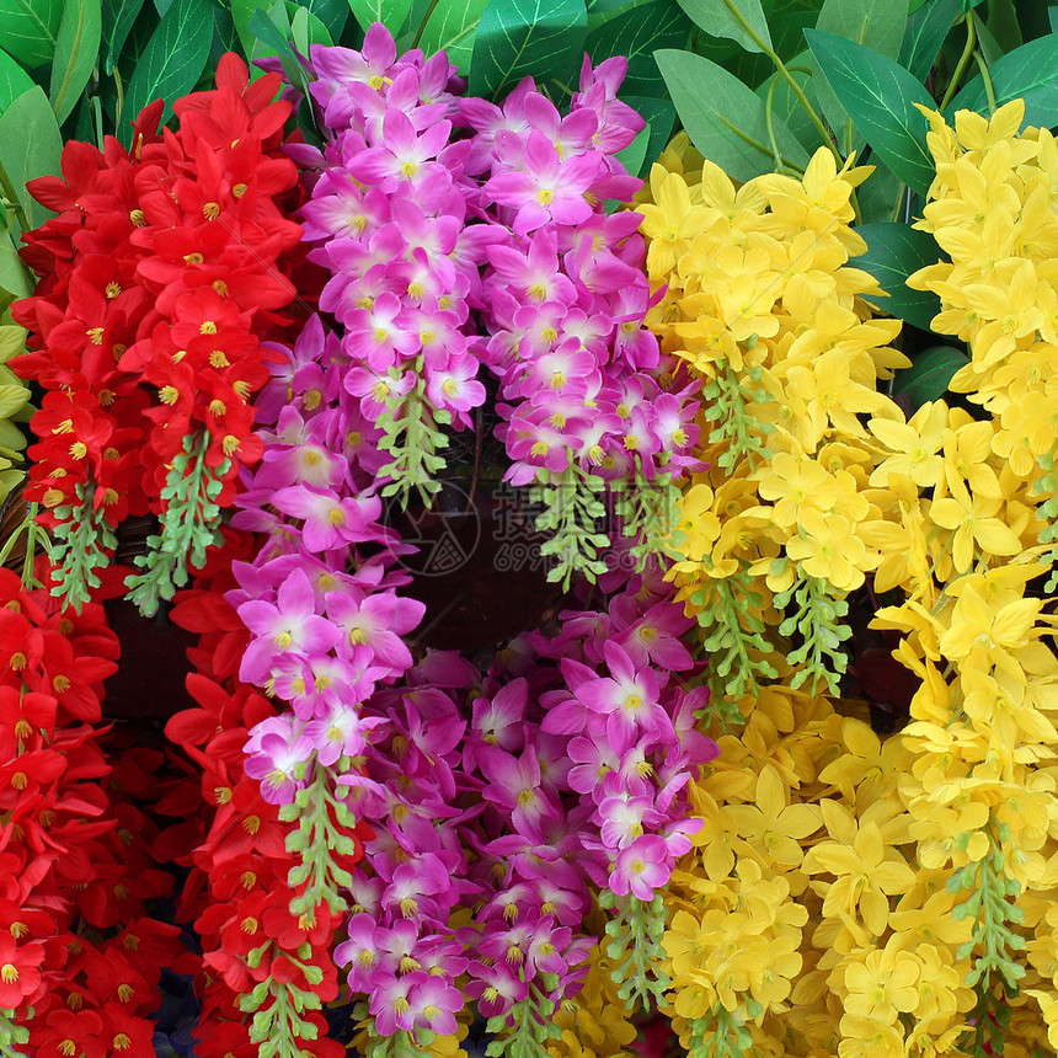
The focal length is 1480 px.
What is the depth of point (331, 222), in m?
0.73
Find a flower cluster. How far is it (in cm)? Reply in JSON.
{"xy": [771, 404], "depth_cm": 76.5}
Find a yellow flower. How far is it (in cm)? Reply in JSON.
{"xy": [860, 876], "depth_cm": 78.2}
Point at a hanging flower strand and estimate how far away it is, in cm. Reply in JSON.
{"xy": [156, 330], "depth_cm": 70.3}
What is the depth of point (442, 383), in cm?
70.4
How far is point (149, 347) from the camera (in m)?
0.71
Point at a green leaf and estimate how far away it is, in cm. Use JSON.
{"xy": [879, 103], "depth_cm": 81.5}
